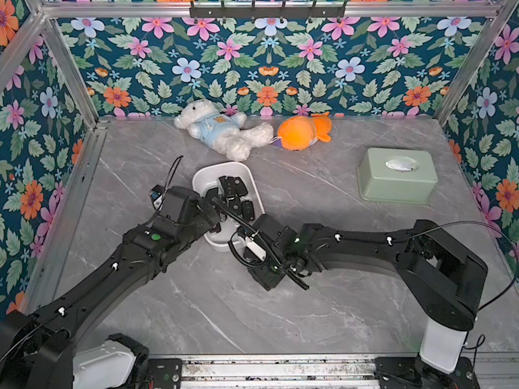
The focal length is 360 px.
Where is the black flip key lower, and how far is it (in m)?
(232, 187), 1.014 m
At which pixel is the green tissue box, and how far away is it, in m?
(408, 176), 0.971 m
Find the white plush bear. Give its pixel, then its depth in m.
(228, 135), 1.053 m
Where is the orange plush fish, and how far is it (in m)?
(295, 133), 1.091 m
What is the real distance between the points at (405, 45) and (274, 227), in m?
0.70
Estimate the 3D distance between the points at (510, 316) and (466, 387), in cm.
21.2
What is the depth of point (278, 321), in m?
0.83
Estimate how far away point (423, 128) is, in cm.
120.1
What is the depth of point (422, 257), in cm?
53.1
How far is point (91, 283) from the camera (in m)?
0.50
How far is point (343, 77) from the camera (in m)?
1.15
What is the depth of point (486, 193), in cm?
104.4
